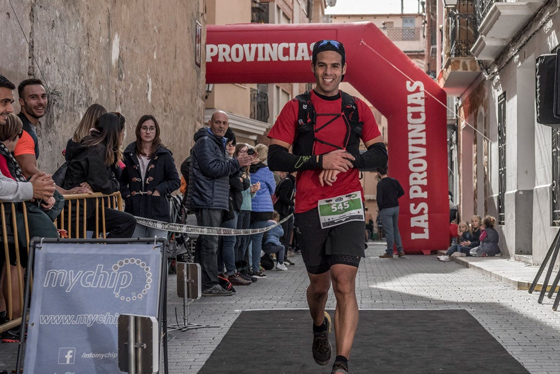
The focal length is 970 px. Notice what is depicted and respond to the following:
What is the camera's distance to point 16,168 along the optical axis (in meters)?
6.71

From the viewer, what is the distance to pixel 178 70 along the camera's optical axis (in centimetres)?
1818

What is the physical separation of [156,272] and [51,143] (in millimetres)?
6529

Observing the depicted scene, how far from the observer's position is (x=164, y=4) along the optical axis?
56.0 ft

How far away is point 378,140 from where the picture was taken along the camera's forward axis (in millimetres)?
5955

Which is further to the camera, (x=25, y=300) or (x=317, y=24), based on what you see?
(x=317, y=24)

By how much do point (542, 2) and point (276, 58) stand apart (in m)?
5.96

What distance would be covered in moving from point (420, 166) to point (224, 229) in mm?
8696

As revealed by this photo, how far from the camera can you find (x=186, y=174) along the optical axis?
12.5 m

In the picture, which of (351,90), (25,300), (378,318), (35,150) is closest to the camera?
(25,300)

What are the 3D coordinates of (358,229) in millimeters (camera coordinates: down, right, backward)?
(249, 467, -5721)

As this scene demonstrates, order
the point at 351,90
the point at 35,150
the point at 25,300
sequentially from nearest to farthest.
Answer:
the point at 25,300 → the point at 35,150 → the point at 351,90

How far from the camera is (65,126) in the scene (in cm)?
1192

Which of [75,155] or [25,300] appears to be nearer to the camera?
[25,300]

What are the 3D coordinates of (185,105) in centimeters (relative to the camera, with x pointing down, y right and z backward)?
(-156, -181, -1878)

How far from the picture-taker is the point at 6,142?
276 inches

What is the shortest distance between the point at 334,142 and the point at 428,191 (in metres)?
13.1

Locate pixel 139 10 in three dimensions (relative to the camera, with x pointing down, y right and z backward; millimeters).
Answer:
(-2776, -2198, -15429)

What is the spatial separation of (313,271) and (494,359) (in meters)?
1.66

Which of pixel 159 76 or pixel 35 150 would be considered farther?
pixel 159 76

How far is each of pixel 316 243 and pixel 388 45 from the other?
1382cm

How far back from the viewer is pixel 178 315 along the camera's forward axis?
9.40 metres

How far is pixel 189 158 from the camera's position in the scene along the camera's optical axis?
38.7ft
